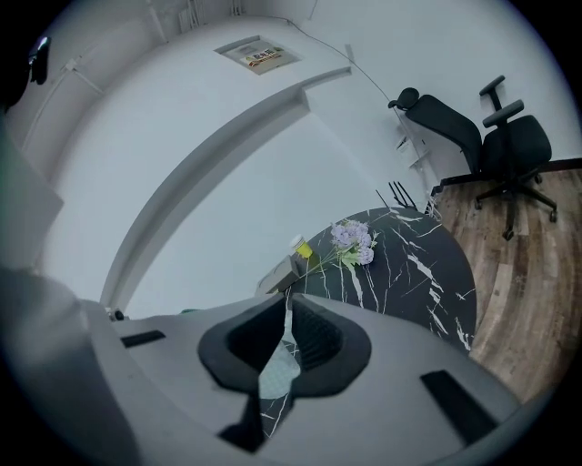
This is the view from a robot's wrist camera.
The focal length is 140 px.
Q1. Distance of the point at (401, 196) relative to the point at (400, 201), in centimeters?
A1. 5.9

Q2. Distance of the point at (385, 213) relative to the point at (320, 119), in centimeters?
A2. 84.0

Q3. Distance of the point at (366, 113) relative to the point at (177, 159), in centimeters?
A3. 130.7

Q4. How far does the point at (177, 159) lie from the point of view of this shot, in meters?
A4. 0.515

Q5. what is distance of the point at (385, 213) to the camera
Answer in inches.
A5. 16.9

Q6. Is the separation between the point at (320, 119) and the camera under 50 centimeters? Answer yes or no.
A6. No

